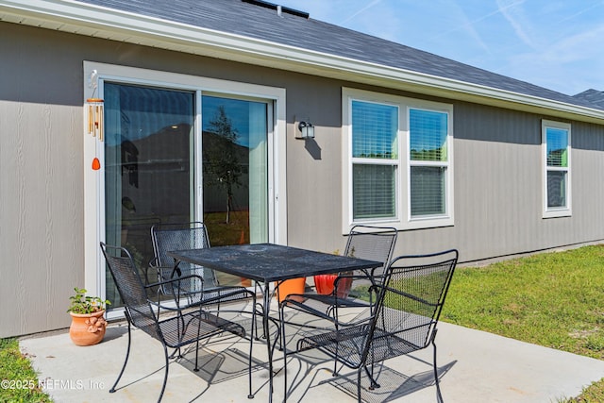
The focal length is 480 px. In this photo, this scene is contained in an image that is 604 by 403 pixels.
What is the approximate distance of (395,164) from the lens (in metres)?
6.35

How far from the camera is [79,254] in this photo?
157 inches

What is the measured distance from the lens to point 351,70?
5.40 metres

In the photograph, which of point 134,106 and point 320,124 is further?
point 320,124

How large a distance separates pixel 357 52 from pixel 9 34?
416 cm

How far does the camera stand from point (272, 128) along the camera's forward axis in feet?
17.0

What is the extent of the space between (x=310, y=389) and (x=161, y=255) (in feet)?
6.12

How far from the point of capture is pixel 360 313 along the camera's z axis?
4.52 metres

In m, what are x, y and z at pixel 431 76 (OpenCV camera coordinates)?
(1.66, -1.60, 6.18)

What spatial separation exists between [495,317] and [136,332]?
323 cm

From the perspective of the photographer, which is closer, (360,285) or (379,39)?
(360,285)

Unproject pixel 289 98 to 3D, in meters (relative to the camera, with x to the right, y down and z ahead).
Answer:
(-0.14, -1.13, 5.29)

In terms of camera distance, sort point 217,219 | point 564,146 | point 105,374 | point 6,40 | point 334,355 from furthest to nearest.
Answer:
1. point 564,146
2. point 217,219
3. point 6,40
4. point 105,374
5. point 334,355

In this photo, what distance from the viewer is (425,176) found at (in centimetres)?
673

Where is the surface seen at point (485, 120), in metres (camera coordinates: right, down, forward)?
(2.91, -1.28, 7.63)

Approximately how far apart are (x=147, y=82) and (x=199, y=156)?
81cm

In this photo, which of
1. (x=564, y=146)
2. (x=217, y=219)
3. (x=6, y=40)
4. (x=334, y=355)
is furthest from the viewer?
(x=564, y=146)

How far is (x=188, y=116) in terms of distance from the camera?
15.0 ft

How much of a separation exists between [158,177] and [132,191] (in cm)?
26

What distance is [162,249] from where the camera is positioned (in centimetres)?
409

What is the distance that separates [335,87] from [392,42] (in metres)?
4.61

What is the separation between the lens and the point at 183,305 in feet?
14.6

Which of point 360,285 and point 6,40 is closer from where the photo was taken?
point 6,40
